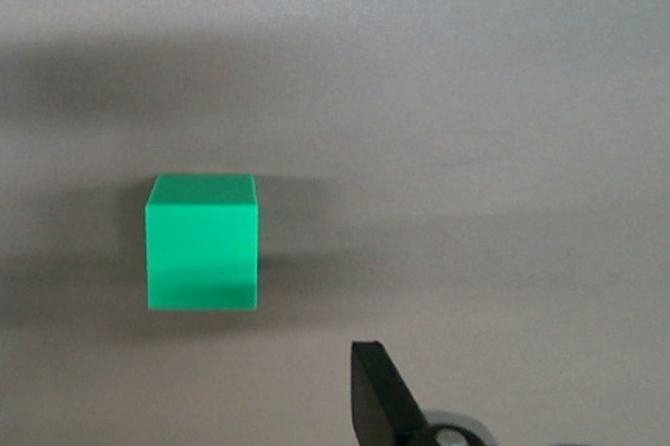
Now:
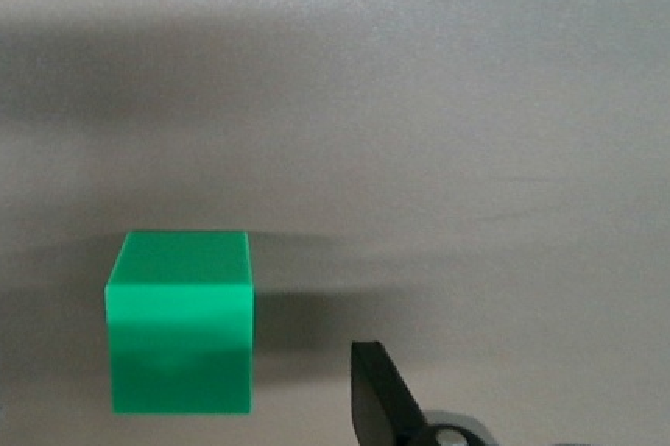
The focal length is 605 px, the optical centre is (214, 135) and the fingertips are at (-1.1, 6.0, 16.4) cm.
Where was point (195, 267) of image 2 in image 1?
[213, 196]
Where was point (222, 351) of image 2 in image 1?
[234, 259]
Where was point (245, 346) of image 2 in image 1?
[252, 256]
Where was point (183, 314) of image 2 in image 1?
[204, 231]
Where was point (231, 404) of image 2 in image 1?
[241, 300]
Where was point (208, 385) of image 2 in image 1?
[223, 285]
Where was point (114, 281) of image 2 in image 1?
[151, 203]
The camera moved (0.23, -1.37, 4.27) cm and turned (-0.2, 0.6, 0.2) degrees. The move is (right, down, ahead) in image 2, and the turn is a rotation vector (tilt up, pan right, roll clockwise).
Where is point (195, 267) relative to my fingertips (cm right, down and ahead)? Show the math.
Same point in image 1: (213, 196)
Lens distortion: small
Without the rotation = (213, 196) rotated by (0.2, -0.6, -0.2) degrees = (207, 194)
Shift in y = 194 - 267 = -73 px
Pixels from centre = 194 - 135 = 59 px
Depth = (focal length * move down - pixels from centre * move ahead) / shift = (605 * (-1.37) - 59 * 4.27) / (-73) = (-828.85 - 251.93) / (-73) = -1080.78 / (-73) = 14.8 cm
Right of the camera = (x - centre x) * depth / focal length = (195 - 214) * 14.8 / 605 = -0.5 cm
Down from the camera = (y - centre y) * depth / focal length = (267 - 135) * 14.8 / 605 = 3.2 cm
From the fingertips = (right, down, depth) - fingertips = (-0.5, 3.2, 14.8) - (-1.1, 6.0, 16.4) = (0.6, -2.8, -1.6) cm
Between the fingers? no
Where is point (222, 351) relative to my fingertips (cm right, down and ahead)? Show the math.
Same point in image 1: (234, 259)
Lens distortion: small
Without the rotation = (234, 259) rotated by (0.2, -0.6, -0.2) degrees = (228, 257)
Shift in y = 257 - 351 = -94 px
Pixels from centre = 257 - 135 = 122 px
Depth = (focal length * move down - pixels from centre * move ahead) / shift = (605 * (-1.37) - 122 * 4.27) / (-94) = (-828.85 - 520.94) / (-94) = -1349.79 / (-94) = 14.4 cm
Right of the camera = (x - centre x) * depth / focal length = (222 - 214) * 14.4 / 605 = 0.2 cm
Down from the camera = (y - centre y) * depth / focal length = (351 - 135) * 14.4 / 605 = 5.1 cm
From the fingertips = (right, down, depth) - fingertips = (0.2, 5.1, 14.4) - (-1.1, 6.0, 16.4) = (1.3, -0.9, -2.0) cm
Between the fingers? maybe
